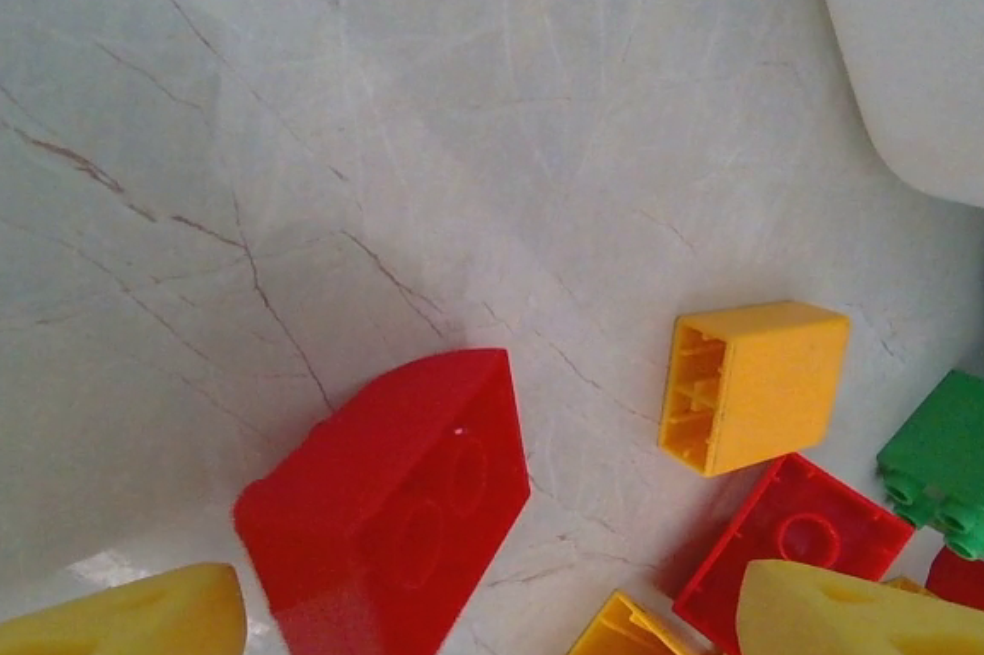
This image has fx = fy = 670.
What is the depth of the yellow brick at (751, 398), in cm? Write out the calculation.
Physical size ≈ 3.5 cm
Endpoints: (741, 466), (765, 306)
Size in pixels = sqrt((765 - 741)^2 + (466 - 306)^2) = 162 px
Depth = focal length * physical size / size in pixels = 670 * 3.5 / 162 = 14.5 cm
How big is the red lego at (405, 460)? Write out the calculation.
Physical size ≈ 5.3 cm
Endpoints: (291, 653), (471, 350)
Size in pixels = sqrt((471 - 291)^2 + (653 - 350)^2) = 352 px
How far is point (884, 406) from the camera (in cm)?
19.5
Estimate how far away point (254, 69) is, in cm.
8.9
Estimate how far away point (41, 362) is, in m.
0.088
